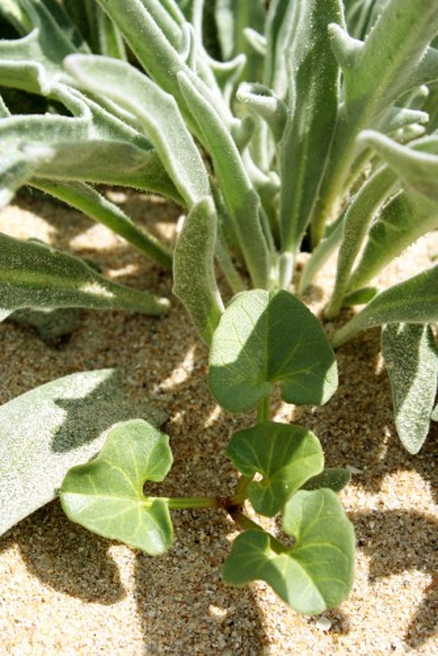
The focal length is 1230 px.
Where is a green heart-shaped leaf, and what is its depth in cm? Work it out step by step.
Position in the image: (122, 488)
Opposite edges: (119, 539), (129, 421)
Size in pixels = √((129 − 119)² + (539 − 421)²) = 118 px
Real size ≈ 3.1 cm
Distance from the camera = focal length × real size / size in pixels = 1230 × 3.1 / 118 = 32.3 cm
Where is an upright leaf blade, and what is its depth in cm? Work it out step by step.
Position in the image: (148, 117)
Opposite edges: (91, 55), (209, 192)
Size in pixels = √((209 − 91)² + (192 − 55)²) = 181 px
Real size ≈ 4.6 cm
Distance from the camera = focal length × real size / size in pixels = 1230 × 4.6 / 181 = 31.3 cm
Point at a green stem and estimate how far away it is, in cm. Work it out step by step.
Position in the image: (190, 503)
Opposite edges: (150, 499), (218, 501)
Size in pixels = √((218 − 150)² + (501 − 499)²) = 68 px
Real size ≈ 1.9 cm
Distance from the camera = focal length × real size / size in pixels = 1230 × 1.9 / 68 = 34.4 cm
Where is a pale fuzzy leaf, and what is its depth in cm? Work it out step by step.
Position in the image: (231, 184)
Opposite edges: (184, 74), (268, 284)
Size in pixels = √((268 − 184)² + (284 − 74)²) = 226 px
Real size ≈ 6.7 cm
Distance from the camera = focal length × real size / size in pixels = 1230 × 6.7 / 226 = 36.5 cm
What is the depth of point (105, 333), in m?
0.407
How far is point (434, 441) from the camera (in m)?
0.370
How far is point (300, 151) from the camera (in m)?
0.388
